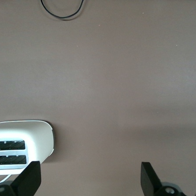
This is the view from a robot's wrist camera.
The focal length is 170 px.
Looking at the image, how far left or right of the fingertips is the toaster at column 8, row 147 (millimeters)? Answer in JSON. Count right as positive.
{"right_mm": -256}
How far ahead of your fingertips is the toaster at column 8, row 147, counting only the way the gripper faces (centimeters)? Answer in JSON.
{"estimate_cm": 31.2}
